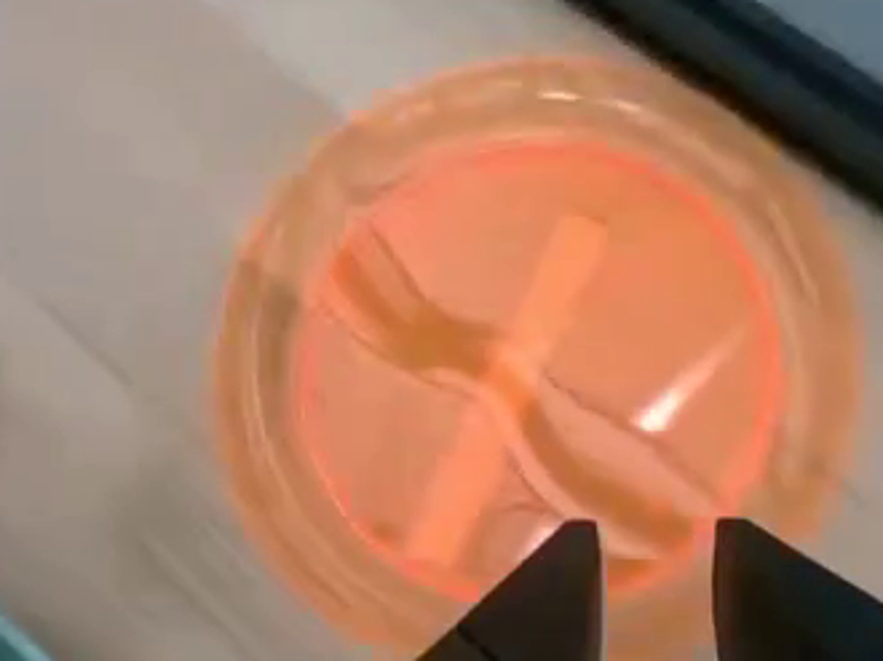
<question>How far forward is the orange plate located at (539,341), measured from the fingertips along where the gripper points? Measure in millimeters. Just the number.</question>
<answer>119</answer>
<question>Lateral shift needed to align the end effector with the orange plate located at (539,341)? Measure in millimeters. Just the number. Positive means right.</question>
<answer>-18</answer>
